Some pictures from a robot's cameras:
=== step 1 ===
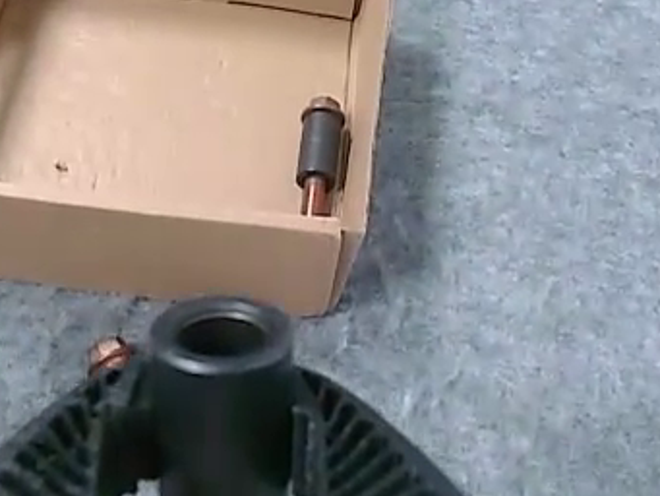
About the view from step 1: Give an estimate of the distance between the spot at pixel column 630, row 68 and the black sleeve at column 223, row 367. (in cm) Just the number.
37.3
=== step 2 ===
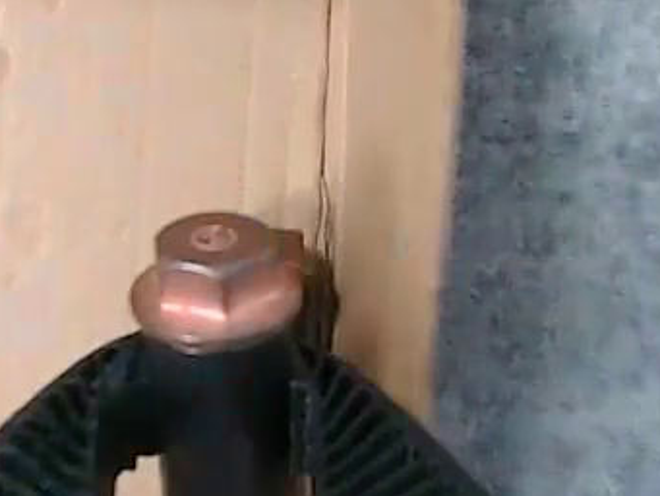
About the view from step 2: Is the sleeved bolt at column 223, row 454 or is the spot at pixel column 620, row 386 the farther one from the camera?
spot at pixel column 620, row 386
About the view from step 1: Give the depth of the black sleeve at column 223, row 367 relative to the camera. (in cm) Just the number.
11.5
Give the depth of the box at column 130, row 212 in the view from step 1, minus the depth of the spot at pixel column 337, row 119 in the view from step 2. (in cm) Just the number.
13.7
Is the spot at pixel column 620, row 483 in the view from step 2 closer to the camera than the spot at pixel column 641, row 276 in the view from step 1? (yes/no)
Yes
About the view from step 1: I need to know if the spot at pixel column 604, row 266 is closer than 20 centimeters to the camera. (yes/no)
No
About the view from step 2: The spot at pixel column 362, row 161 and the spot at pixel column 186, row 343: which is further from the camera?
spot at pixel column 362, row 161
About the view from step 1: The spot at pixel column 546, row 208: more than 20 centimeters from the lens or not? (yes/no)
Yes
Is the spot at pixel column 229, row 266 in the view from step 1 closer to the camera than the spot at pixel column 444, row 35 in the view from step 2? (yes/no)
No
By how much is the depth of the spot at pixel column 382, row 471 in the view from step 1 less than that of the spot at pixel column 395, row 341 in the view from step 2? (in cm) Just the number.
2.5
